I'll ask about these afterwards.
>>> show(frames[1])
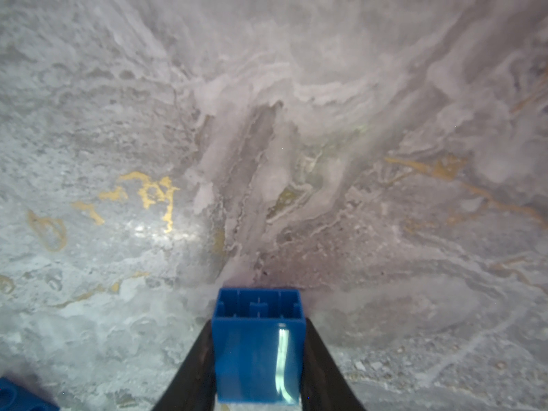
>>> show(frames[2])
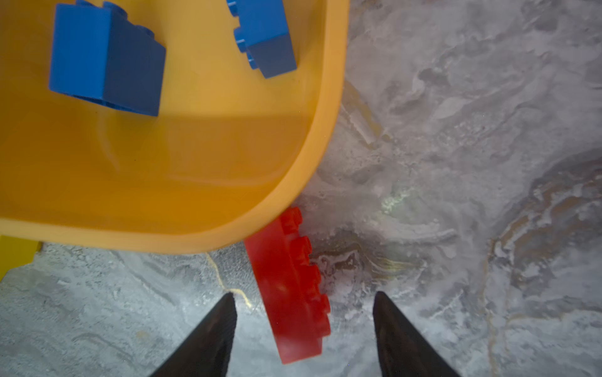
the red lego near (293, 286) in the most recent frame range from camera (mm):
99
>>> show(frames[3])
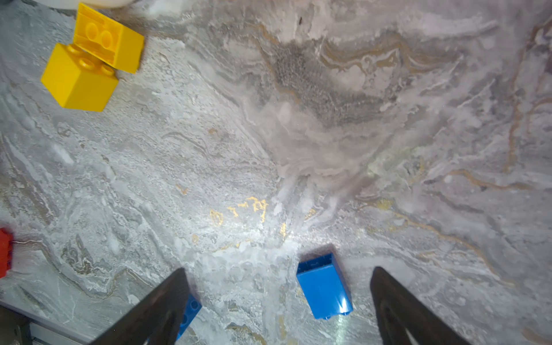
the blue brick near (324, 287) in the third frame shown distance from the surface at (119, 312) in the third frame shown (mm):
257
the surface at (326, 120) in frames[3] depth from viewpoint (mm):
147
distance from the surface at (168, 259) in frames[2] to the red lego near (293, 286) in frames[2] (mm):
90
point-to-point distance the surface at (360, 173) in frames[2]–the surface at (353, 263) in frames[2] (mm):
48
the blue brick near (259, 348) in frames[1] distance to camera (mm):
80
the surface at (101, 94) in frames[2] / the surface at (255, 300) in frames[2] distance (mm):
128
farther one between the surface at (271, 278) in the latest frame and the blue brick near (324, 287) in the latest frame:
surface at (271, 278) in the latest frame
